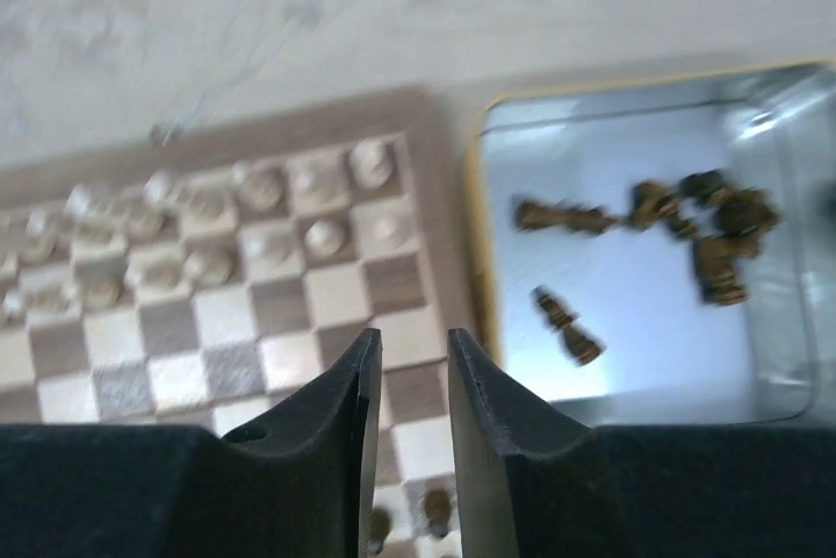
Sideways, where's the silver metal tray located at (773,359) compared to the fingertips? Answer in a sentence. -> The lateral shift required before the jaws line up with the silver metal tray is 20.2 centimeters to the right.
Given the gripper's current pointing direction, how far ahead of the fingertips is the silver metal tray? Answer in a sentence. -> The axial distance from the jaws to the silver metal tray is 6.3 centimeters.
